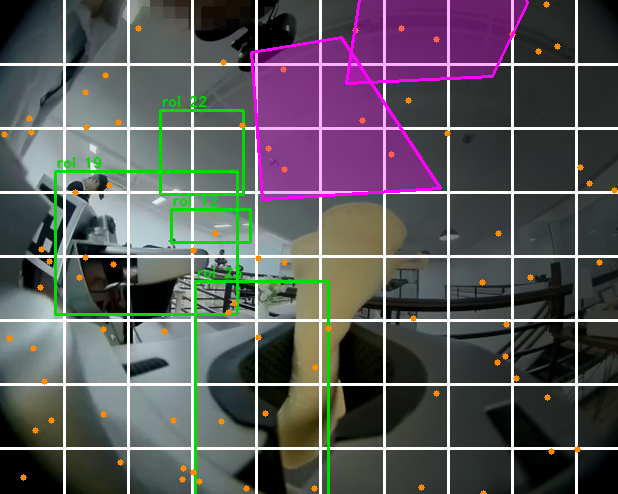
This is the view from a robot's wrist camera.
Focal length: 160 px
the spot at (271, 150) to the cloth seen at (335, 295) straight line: 3.75 m
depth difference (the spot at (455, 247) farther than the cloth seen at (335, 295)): 4.26 m
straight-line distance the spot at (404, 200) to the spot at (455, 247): 2.68 m
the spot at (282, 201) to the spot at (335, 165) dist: 1.71 m
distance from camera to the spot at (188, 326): 0.74 m
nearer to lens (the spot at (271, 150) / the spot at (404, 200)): the spot at (271, 150)
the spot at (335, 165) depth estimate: 3.30 m
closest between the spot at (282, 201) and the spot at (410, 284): the spot at (282, 201)
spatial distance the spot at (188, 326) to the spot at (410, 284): 6.69 m
